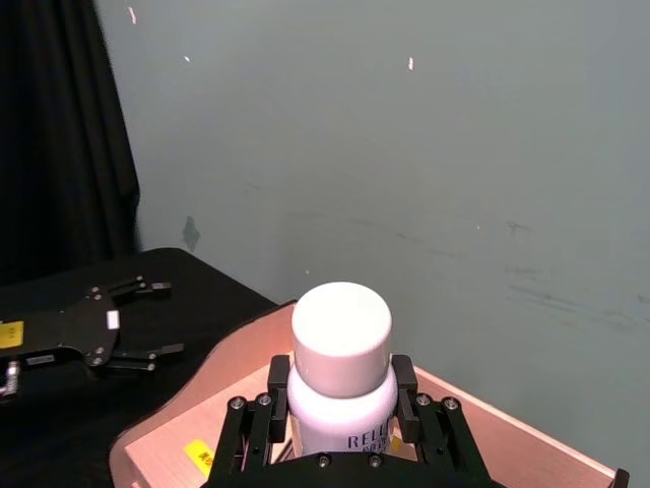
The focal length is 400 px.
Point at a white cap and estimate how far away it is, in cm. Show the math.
Location: (341, 320)
Endpoints: (342, 283), (342, 397)
Apparent size = 397 − 283 = 114 px
True size ≈ 3.9 cm
Distance = focal length × true size / apparent size = 400 × 3.9 / 114 = 13.7 cm
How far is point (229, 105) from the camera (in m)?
0.621
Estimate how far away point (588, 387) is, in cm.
36.7
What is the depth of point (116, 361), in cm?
33.1
